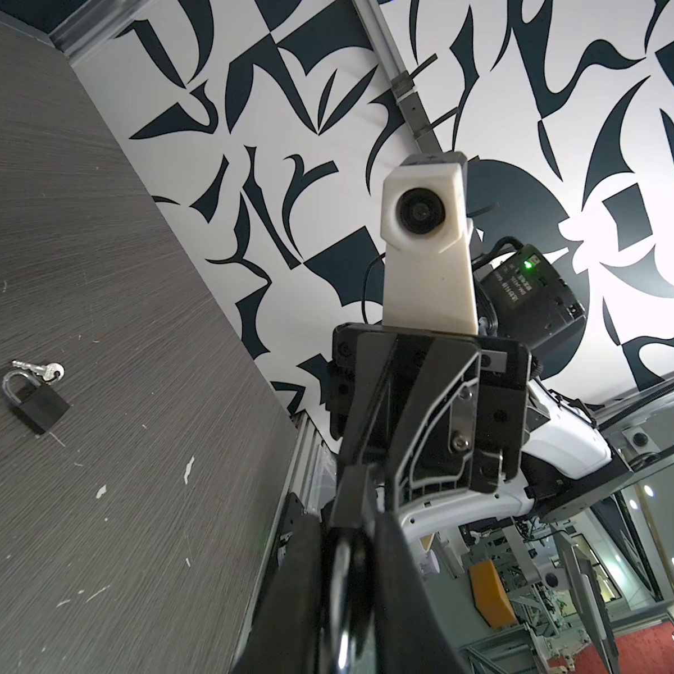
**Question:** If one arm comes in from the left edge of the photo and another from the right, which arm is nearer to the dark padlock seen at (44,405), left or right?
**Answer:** Left.

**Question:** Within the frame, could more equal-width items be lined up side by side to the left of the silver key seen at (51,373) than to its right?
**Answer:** No.

